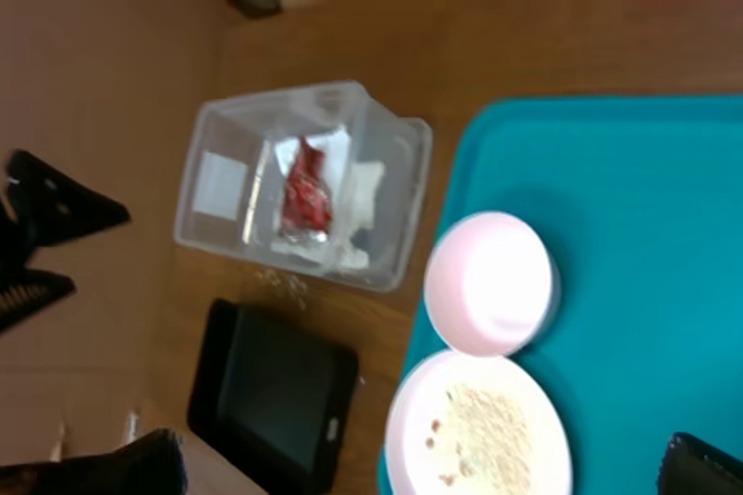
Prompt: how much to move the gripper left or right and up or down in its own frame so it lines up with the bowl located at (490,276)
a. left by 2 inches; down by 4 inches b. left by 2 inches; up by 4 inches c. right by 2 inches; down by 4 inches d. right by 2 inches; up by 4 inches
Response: c

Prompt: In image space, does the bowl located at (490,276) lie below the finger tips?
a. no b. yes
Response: a

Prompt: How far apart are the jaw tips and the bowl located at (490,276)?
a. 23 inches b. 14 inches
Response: b

